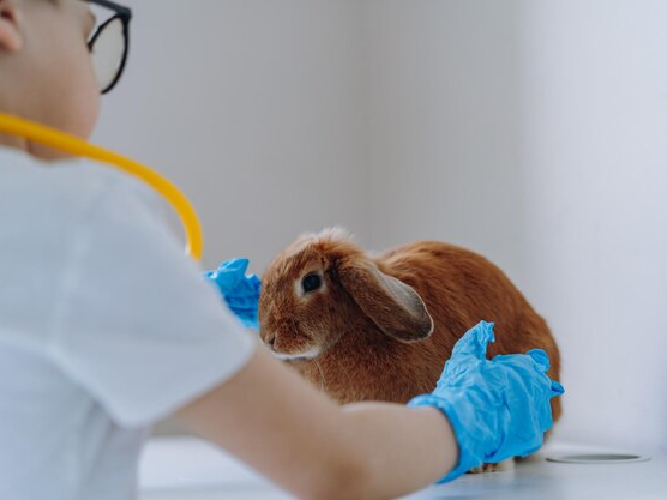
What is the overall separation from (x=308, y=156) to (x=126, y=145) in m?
0.35

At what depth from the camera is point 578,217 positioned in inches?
50.3

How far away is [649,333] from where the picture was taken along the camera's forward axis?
1.16 m

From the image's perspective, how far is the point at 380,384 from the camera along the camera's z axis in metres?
0.97

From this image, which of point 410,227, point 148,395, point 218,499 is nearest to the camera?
point 148,395

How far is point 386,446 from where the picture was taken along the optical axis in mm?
553

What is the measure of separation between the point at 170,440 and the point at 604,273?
796mm

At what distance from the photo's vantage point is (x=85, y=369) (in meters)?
0.43

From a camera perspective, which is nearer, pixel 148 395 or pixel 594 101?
pixel 148 395

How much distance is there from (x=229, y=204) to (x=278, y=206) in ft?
0.32

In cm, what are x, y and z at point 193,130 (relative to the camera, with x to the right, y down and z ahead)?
(-26, -22, 168)

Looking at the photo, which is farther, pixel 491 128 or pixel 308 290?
pixel 491 128

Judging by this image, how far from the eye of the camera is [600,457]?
1134 millimetres

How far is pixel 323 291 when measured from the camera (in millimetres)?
1007

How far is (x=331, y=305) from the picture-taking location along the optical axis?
100cm

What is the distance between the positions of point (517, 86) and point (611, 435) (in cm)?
54

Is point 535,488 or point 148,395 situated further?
point 535,488

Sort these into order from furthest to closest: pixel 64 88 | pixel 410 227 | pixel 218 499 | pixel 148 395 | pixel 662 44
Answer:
pixel 410 227, pixel 662 44, pixel 218 499, pixel 64 88, pixel 148 395

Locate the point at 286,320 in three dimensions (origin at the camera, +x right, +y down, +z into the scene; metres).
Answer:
(-0.05, 0.08, 1.00)

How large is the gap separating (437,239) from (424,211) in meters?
0.07

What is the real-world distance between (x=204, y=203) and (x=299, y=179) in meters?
0.20

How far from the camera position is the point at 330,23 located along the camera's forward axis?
5.91 ft

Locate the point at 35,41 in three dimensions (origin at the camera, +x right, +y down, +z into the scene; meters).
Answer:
(-0.19, -0.14, 0.59)
